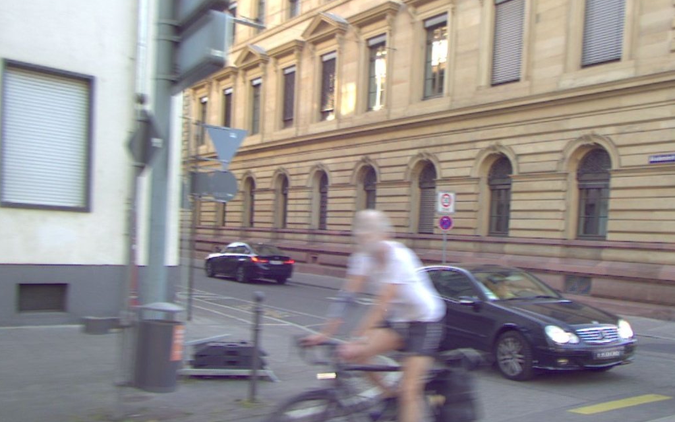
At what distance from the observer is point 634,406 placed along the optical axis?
6537 mm

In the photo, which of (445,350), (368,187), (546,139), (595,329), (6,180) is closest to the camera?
(445,350)

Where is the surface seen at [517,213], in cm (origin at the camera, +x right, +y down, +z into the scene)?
(543, 8, 1957)

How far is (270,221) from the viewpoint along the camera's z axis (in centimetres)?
3180

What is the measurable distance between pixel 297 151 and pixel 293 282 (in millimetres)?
7768

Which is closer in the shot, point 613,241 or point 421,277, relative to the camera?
point 421,277

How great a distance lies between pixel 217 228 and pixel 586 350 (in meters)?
31.0

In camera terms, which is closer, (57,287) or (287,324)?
(57,287)

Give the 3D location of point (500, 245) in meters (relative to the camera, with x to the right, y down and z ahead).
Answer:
(4.99, 1.02, 19.79)

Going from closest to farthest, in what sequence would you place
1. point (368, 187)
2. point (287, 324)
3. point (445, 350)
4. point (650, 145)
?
point (445, 350)
point (287, 324)
point (650, 145)
point (368, 187)

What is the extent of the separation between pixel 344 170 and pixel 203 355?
19.9m

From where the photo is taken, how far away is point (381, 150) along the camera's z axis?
24950mm

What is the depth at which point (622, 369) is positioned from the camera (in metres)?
8.75

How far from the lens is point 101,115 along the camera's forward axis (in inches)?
414

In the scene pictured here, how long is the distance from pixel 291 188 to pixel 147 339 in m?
24.6

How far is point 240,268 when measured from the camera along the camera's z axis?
23063mm

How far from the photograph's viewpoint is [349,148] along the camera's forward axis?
26532mm

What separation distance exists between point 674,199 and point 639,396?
33.3 ft

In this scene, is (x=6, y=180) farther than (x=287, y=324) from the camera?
No

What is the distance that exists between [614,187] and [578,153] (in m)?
1.81

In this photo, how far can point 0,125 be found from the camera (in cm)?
970

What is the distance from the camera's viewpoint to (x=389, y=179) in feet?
79.9

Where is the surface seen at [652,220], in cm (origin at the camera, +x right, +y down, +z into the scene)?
(781, 24, 1612)
